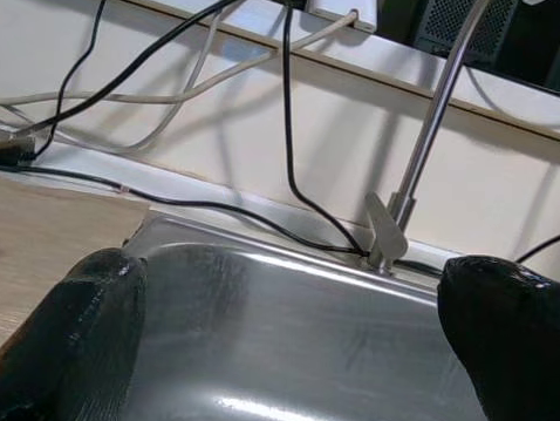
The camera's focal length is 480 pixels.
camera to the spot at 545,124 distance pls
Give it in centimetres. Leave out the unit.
53.0
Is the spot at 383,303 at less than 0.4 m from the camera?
No.
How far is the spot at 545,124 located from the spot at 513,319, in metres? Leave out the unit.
0.527
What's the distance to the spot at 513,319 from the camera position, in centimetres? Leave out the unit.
8.0
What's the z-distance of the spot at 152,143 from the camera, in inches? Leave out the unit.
21.1
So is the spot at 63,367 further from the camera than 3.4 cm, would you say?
Yes.
